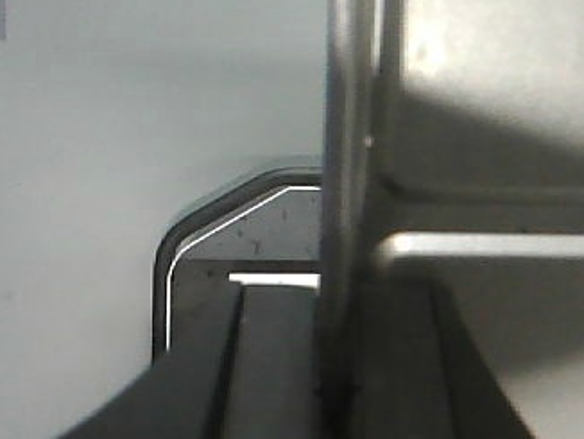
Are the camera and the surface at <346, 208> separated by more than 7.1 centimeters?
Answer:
yes
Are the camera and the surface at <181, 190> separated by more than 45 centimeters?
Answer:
yes
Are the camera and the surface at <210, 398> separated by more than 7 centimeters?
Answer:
yes
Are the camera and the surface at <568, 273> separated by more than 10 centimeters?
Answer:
yes
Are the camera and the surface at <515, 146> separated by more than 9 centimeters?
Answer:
yes
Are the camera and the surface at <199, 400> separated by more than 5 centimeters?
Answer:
yes
